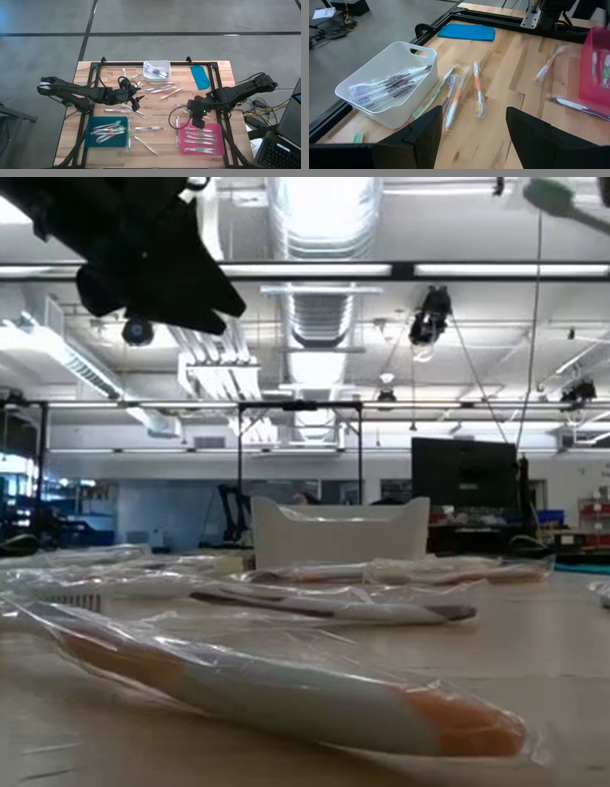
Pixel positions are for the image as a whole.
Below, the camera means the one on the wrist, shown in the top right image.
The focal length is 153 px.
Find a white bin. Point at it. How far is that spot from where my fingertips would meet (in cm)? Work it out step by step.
Where the fingertips would meet: at (474, 112), depth: about 11.0 cm
White bin: at (415, 81), depth: about 36.0 cm
Forward = object depth - fingertip depth = 36.0 - 11.0 = 25.0 cm
Right of the fingertips: about -11.8 cm
Down from the fingertips: about -2.8 cm
Straight-line distance = sqrt(forward^2 + right^2 + down^2) = sqrt(25.0^2 + (-11.8)^2 + (-2.8)^2) = 27.8 cm
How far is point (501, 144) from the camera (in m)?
0.289
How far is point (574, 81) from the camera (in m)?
0.383
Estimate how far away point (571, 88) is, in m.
0.369
